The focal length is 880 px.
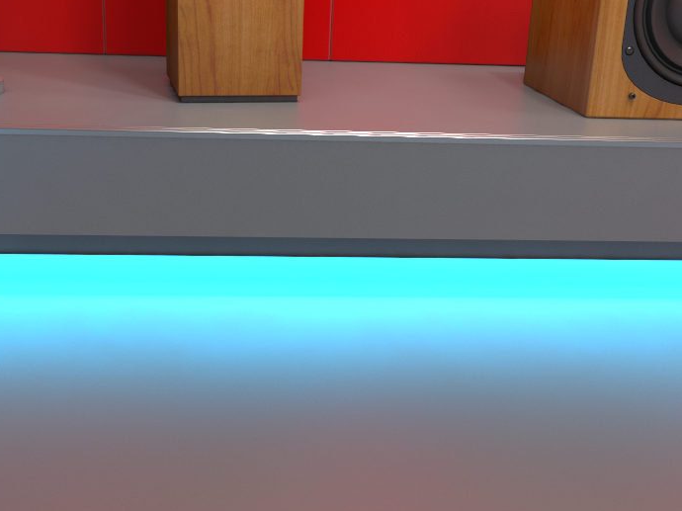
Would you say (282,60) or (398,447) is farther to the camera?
(282,60)

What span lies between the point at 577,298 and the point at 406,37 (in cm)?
84

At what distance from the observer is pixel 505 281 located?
4.64ft

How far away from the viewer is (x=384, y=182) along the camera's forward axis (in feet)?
4.09

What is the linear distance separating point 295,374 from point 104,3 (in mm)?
1145

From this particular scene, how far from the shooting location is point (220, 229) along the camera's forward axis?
125cm

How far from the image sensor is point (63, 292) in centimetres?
129

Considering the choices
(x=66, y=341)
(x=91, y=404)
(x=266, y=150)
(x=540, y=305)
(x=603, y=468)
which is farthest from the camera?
(x=540, y=305)

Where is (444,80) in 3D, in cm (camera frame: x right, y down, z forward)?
(21, -35, 176)

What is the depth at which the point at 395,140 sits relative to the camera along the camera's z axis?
4.02 feet

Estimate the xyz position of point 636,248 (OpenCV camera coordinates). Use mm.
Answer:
(514, -13, 1542)

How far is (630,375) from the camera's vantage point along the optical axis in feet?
3.70

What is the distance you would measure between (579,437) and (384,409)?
22 cm

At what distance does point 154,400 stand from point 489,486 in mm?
387

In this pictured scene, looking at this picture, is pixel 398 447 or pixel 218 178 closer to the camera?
pixel 398 447

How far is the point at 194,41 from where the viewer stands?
4.51 feet

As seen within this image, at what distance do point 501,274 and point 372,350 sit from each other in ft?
1.23

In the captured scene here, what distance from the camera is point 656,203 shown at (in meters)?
1.30

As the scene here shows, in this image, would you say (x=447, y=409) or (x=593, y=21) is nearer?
(x=447, y=409)

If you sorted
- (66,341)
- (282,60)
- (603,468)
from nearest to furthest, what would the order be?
1. (603,468)
2. (66,341)
3. (282,60)

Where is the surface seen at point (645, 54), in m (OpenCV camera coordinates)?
(0.49, -0.32, 1.40)

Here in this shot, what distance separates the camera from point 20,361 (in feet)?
3.55

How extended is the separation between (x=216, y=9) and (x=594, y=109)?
0.63 m
